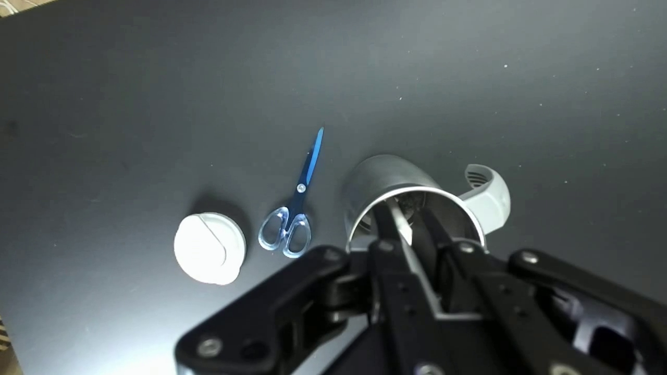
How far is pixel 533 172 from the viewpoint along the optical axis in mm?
450

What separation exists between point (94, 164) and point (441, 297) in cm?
48.1

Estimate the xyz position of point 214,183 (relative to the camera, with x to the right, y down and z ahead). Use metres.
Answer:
(-0.148, -0.008, 0.469)

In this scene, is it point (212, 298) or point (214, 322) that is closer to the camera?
point (214, 322)

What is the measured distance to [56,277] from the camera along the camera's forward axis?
50.0cm

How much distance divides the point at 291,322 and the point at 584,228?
1.559ft

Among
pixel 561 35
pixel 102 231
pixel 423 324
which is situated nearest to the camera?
pixel 423 324

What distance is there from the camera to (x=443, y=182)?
0.456m

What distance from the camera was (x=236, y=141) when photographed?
0.460 m

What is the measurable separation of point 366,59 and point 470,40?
0.118 meters

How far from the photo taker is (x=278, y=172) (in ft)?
1.520

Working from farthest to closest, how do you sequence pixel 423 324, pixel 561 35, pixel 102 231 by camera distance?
pixel 102 231 > pixel 561 35 > pixel 423 324

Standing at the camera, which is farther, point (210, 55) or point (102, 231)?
point (102, 231)

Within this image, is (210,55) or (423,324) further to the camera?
(210,55)

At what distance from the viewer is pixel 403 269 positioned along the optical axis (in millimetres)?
111

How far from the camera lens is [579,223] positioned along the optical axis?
0.457m

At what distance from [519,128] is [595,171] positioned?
0.104 m

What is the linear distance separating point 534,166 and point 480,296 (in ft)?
1.333

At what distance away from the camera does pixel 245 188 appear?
46.8 cm

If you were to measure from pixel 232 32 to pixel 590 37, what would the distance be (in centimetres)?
40.1

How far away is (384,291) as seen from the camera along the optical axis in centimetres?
9.6

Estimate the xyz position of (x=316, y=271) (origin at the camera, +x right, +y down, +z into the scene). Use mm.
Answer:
(-6, 24, 112)

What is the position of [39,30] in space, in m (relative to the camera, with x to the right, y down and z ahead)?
(-0.348, -0.187, 0.450)
